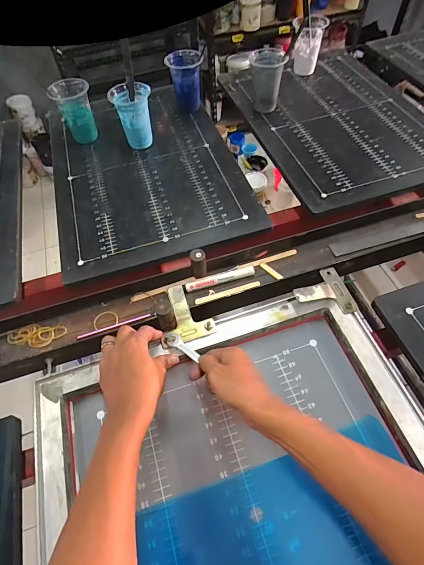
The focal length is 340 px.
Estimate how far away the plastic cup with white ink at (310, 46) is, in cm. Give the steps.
Opposite edges: (318, 15), (299, 76)
Real size across the view ≈ 17.8 cm
Size in pixels = √((318 - 299)² + (76 - 15)²) = 64 px
Depth = focal length · real size / size in pixels = 340 · 17.8 / 64 = 94.6 cm
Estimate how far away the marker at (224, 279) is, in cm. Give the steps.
Opposite edges: (185, 288), (254, 269)
Real size across the view ≈ 12.0 cm
Size in pixels = √((254 - 185)² + (288 - 269)²) = 72 px
Depth = focal length · real size / size in pixels = 340 · 12.0 / 72 = 56.7 cm
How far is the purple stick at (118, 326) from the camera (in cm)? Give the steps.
Opposite edges: (77, 340), (154, 314)
Real size across the view ≈ 12.8 cm
Size in pixels = √((154 - 77)² + (340 - 314)²) = 81 px
Depth = focal length · real size / size in pixels = 340 · 12.8 / 81 = 53.7 cm
